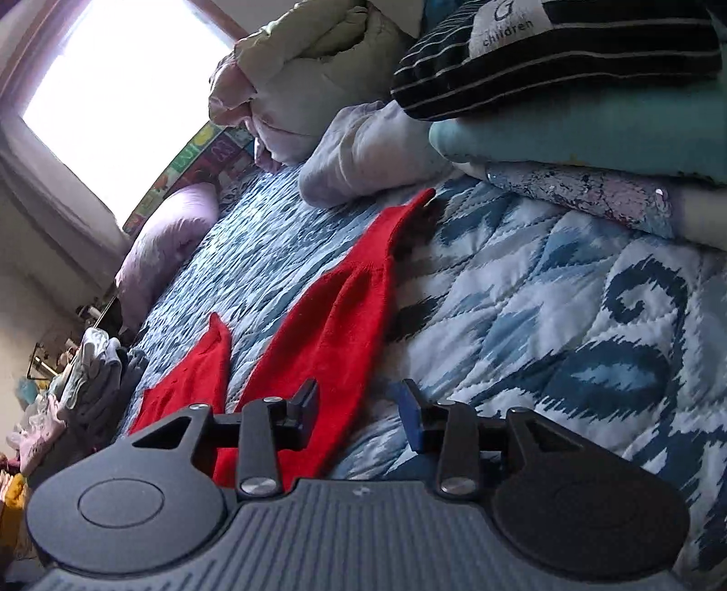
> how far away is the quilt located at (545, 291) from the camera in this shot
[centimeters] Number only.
13.9
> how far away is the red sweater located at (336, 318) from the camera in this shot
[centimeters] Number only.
22.4
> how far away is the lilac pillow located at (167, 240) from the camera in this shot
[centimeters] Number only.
122.8
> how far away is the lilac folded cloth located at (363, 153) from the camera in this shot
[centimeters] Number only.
31.3
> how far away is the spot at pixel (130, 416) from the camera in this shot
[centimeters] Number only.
49.5
